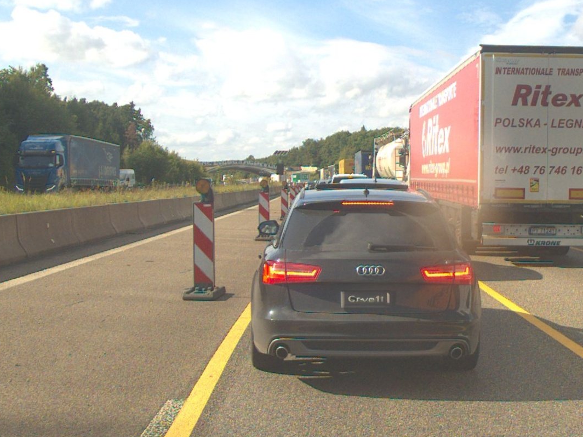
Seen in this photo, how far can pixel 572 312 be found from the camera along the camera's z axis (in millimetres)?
10435

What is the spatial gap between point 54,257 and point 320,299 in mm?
12724

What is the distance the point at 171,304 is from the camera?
11.2 m

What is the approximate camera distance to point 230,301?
11419 millimetres

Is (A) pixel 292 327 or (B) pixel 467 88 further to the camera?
(B) pixel 467 88

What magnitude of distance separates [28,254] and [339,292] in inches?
487

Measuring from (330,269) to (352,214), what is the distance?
57 centimetres

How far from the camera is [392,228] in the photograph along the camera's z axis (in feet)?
21.2

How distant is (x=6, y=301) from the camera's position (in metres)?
11.4

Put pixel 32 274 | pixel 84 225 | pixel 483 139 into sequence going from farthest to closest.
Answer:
pixel 84 225 > pixel 483 139 > pixel 32 274

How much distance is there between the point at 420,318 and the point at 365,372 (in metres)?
0.54

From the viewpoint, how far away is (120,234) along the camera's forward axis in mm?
24643

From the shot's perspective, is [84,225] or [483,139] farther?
[84,225]

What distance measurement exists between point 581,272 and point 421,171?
1170 cm

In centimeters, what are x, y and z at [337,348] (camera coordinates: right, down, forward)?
(33, 89, 638)

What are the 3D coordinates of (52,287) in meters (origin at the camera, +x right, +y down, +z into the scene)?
(-3.38, 0.92, 12.94)

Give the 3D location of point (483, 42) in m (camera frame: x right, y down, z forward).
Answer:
(3.51, -3.07, 15.88)

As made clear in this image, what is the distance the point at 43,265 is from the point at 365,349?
10.7m

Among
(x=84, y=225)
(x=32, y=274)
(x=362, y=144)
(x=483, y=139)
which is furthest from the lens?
(x=362, y=144)

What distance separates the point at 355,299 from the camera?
646cm

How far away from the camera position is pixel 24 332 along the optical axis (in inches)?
358

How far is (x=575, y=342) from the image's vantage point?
8.48 m

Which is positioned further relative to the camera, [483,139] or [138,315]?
[483,139]
